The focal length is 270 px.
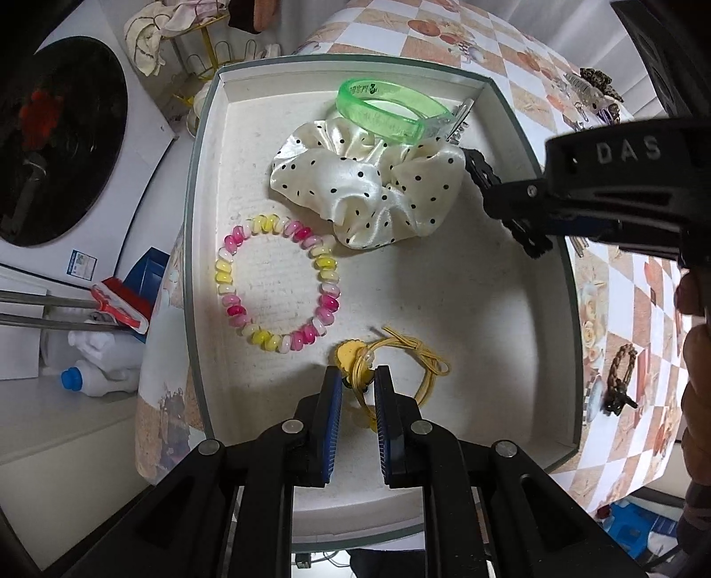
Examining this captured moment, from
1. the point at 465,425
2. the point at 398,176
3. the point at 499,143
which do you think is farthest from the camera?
the point at 499,143

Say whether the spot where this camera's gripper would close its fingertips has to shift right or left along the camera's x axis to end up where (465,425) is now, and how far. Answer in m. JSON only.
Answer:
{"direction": "right", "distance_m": 0.064}

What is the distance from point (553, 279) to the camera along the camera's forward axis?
0.145m

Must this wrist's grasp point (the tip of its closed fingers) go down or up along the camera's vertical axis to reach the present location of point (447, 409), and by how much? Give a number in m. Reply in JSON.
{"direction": "down", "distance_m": 0.026}

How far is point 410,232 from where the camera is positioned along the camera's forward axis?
131 mm

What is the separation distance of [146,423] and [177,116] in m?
1.134

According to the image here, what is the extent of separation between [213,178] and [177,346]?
101 mm

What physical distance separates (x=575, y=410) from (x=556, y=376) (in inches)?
1.14

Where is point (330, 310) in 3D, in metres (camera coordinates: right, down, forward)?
(-0.014, 0.003, 0.137)

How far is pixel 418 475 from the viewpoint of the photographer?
63mm

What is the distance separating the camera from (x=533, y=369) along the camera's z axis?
0.507 feet

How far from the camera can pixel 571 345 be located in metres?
0.134

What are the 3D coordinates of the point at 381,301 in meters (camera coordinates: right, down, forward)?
(0.012, -0.001, 0.143)

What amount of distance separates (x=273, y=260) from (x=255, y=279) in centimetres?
1.4

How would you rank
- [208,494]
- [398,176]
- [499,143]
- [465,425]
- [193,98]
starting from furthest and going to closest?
[193,98]
[499,143]
[465,425]
[398,176]
[208,494]

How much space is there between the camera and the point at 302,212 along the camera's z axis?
0.464ft

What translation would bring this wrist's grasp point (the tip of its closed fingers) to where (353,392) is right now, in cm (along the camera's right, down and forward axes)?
(-0.3, 1.0, 0.4)

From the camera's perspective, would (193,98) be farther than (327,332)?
Yes

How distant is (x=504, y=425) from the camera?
0.148 meters

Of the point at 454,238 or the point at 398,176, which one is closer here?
the point at 398,176

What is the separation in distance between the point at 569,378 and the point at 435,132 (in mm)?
173

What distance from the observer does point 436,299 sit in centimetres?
14.8

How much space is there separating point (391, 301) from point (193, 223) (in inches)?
4.25

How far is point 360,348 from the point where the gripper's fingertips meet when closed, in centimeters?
1.3

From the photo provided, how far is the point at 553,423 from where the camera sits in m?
0.144

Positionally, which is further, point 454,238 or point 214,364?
point 454,238

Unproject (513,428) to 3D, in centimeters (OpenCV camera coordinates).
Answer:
(10.3, 8.3, 14.9)
